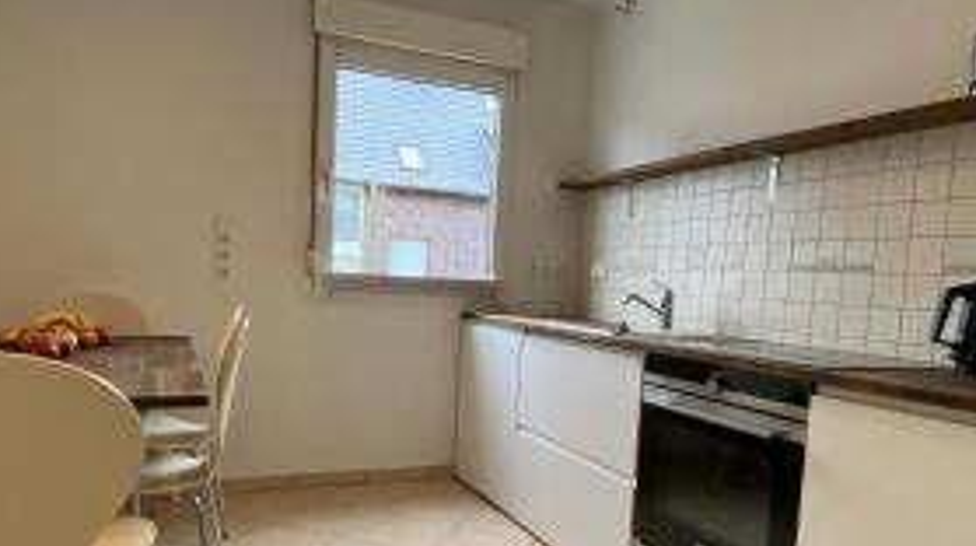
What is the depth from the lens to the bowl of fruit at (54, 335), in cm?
205.6
